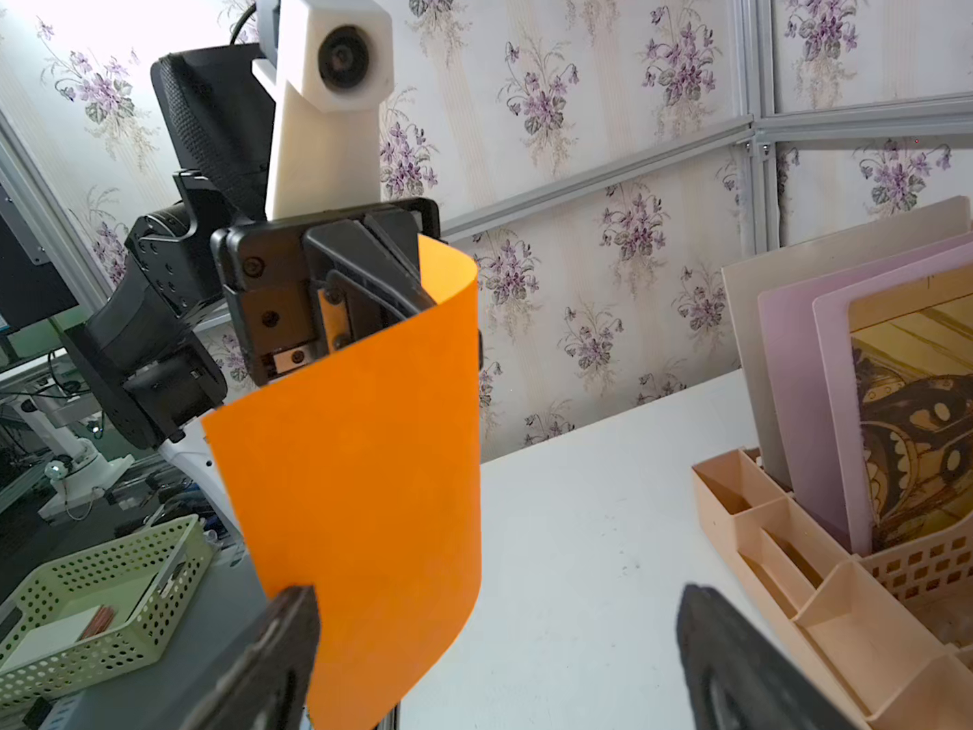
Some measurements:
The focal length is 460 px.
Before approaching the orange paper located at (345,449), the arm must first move 33 mm to the left and 23 mm up.
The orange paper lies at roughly 102 mm from the camera.
